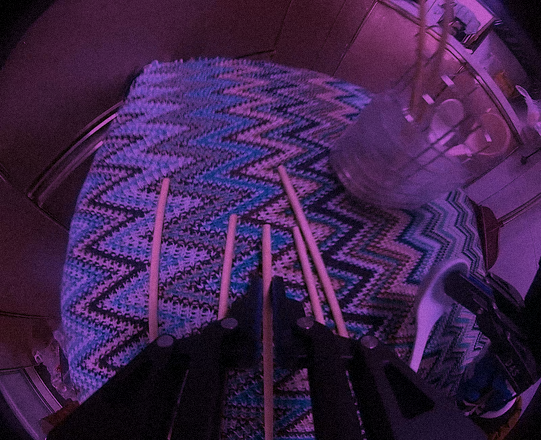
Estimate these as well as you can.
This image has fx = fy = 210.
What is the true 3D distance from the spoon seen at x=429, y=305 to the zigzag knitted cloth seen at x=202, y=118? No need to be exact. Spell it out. Ten inches.
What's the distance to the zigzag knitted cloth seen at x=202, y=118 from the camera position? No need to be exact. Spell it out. Seven inches.
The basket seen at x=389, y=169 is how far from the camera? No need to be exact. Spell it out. Five inches.
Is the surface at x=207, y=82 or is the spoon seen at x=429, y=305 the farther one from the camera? The surface at x=207, y=82.
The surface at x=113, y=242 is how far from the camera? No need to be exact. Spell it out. Five inches.
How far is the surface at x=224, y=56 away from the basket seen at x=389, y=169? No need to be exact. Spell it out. Fourteen inches.
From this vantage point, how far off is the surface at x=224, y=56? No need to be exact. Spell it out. Twelve inches.
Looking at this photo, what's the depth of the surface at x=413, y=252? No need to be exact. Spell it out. Seven inches.
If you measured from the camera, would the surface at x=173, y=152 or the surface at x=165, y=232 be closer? The surface at x=165, y=232.
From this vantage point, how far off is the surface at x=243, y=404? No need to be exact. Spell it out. Four inches.
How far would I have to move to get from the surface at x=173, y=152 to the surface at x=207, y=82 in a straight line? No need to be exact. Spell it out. Five inches.
